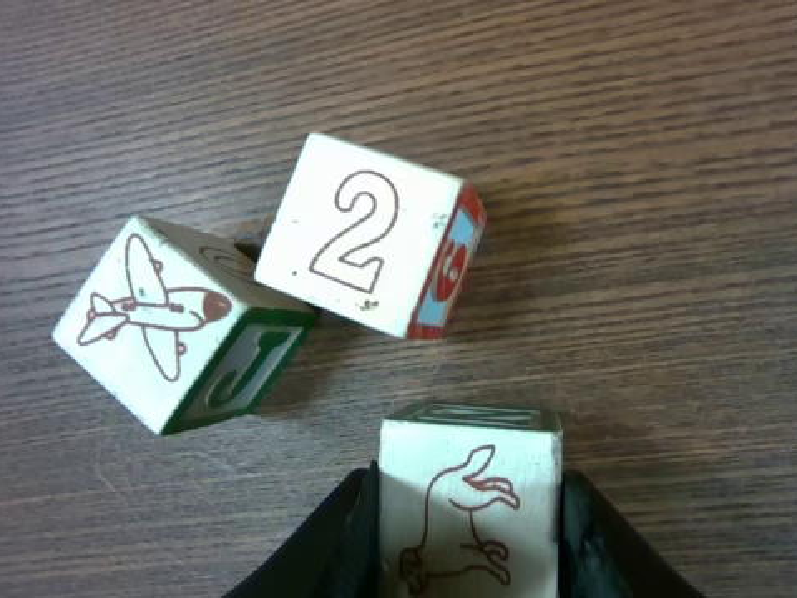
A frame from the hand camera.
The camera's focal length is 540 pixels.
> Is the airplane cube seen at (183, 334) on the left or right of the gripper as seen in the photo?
Left.
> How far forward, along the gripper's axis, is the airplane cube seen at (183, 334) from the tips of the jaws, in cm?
1.2 cm.
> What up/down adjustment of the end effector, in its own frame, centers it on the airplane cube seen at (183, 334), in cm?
Up by 2.5 cm.
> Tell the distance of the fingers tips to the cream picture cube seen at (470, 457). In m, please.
0.013 m.
